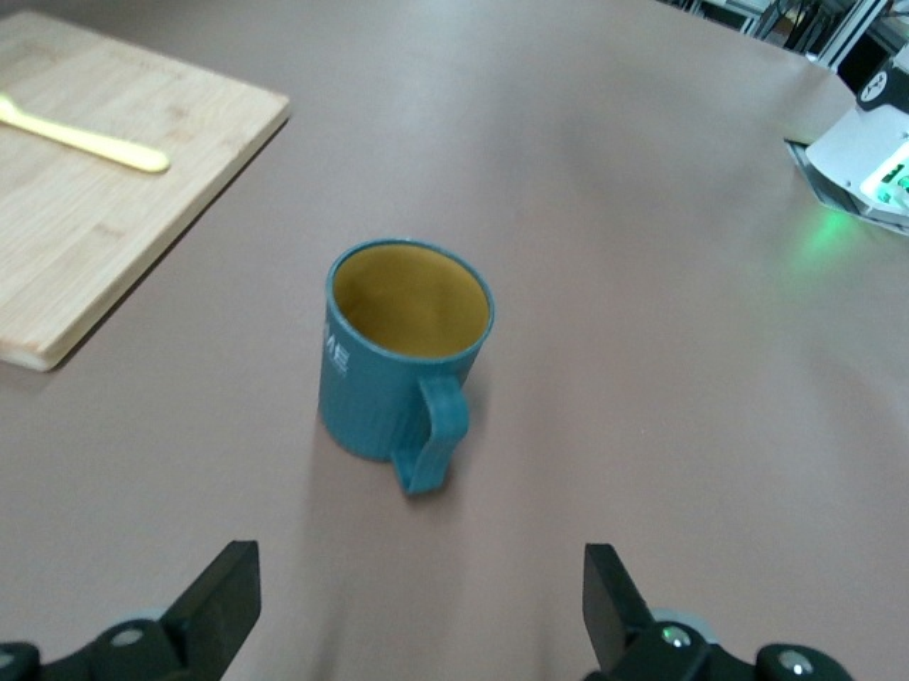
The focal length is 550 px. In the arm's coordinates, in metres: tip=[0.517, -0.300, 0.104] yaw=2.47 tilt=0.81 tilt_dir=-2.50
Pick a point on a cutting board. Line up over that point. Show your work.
Cutting board: at (87, 220)
Spot straight below the gripper: (376, 636)
Error right in the image: about -0.202 m
Error up in the image: about 0.228 m
Image right, in the arm's axes = (cos(yaw), sin(yaw)) = (cos(2.47), sin(2.47)) = (-0.783, 0.622)
Image up, in the arm's axes = (-sin(yaw), cos(yaw)) = (-0.622, -0.783)
Move = error right * image right + error up * image up = -0.202 * (-0.783, 0.622) + 0.228 * (-0.622, -0.783) = (0.016, -0.304) m
Goal = tip + move = (0.517, -0.300) + (0.016, -0.304) = (0.533, -0.604) m
Distance to move = sqrt(0.016^2 + (-0.304)^2) = 0.304 m
Lined up before the move (within 0.02 m)? 0.304 >= 0.02, so no
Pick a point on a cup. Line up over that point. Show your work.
Cup: at (408, 311)
Spot straight below the gripper: (376, 636)
Error right in the image: about 0.000 m
Error up in the image: about 0.159 m
Image right, in the arm's axes = (cos(yaw), sin(yaw)) = (cos(2.47), sin(2.47)) = (-0.783, 0.622)
Image up, in the arm's axes = (-sin(yaw), cos(yaw)) = (-0.622, -0.783)
Move = error right * image right + error up * image up = 0.000 * (-0.783, 0.622) + 0.159 * (-0.622, -0.783) = (-0.099, -0.124) m
Goal = tip + move = (0.517, -0.300) + (-0.099, -0.124) = (0.418, -0.424) m
Distance to move = sqrt((-0.099)^2 + (-0.124)^2) = 0.159 m
Lined up before the move (within 0.02 m)? 0.159 >= 0.02, so no
